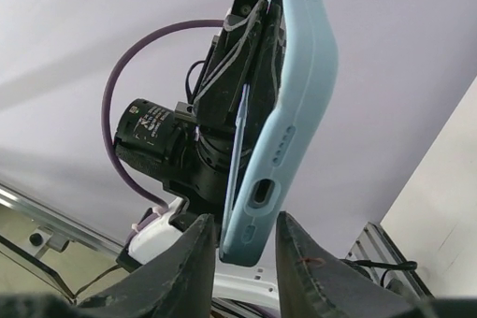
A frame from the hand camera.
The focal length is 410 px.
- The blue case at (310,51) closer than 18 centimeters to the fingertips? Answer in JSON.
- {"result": true}
